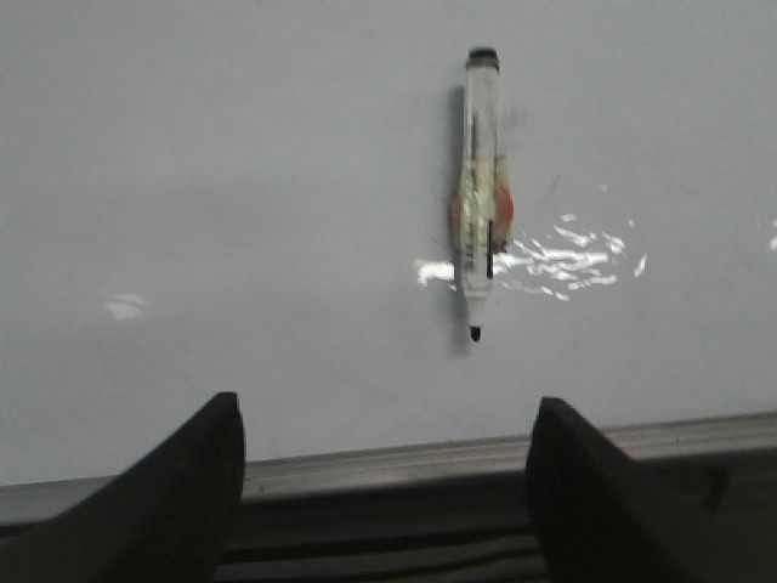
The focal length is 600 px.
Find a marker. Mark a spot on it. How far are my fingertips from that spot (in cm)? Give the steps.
Where the fingertips would meet: at (387, 437), depth: about 11.6 cm
Marker: at (481, 213), depth: about 27.1 cm
Ahead = object depth - fingertip depth = 27.1 - 11.6 = 15.5 cm
Right of the fingertips: about 4.2 cm
Down from the fingertips: about -5.8 cm
Distance = sqrt(ahead^2 + right^2 + down^2) = sqrt(15.5^2 + 4.2^2 + (-5.8)^2) = 17.1 cm
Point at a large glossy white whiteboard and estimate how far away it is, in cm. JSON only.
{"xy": [227, 173], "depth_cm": 29.6}
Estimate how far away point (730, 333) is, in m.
0.303
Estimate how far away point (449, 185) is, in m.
0.296
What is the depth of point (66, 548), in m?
0.066
